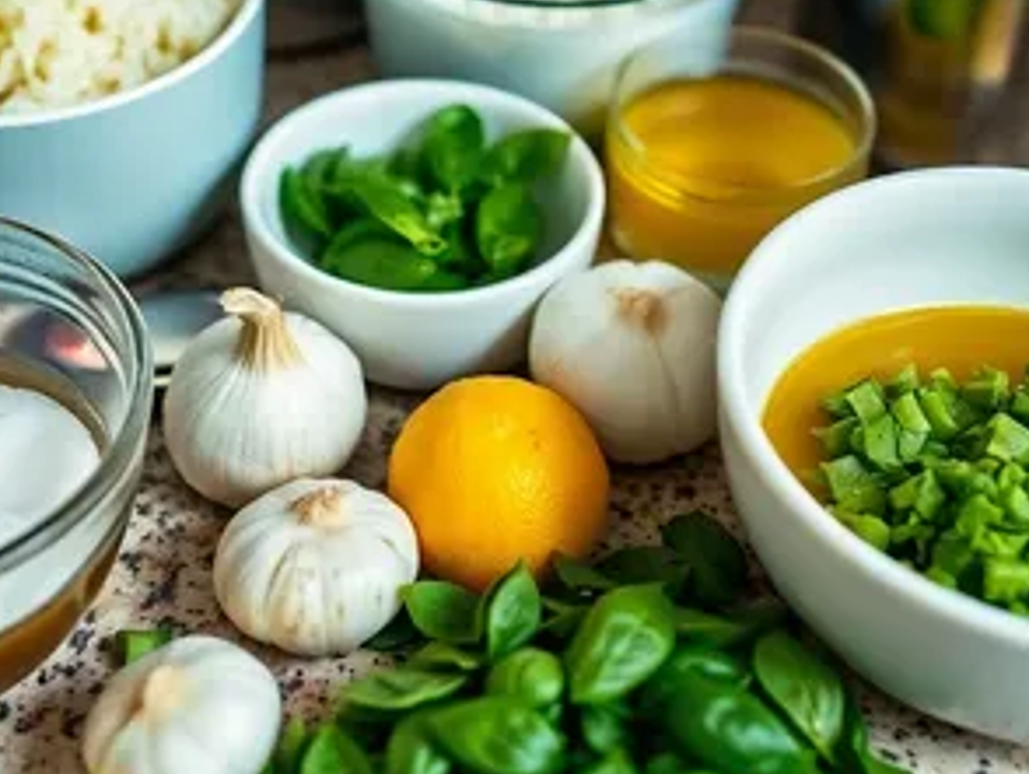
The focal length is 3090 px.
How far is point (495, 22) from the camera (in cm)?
117.5
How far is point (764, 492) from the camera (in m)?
0.994
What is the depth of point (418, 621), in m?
1.023
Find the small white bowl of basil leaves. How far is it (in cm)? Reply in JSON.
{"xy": [421, 222], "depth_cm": 112.1}
